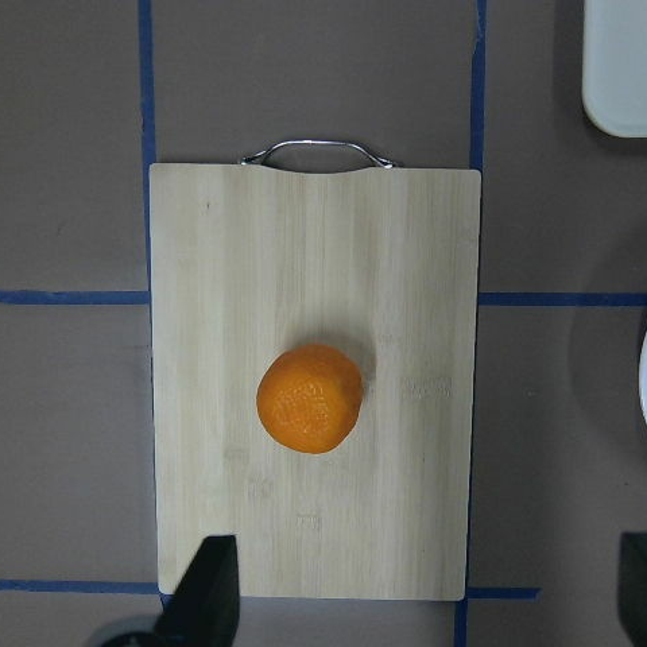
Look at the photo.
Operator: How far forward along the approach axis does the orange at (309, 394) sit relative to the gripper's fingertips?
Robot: 0.245 m
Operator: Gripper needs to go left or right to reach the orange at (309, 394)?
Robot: left
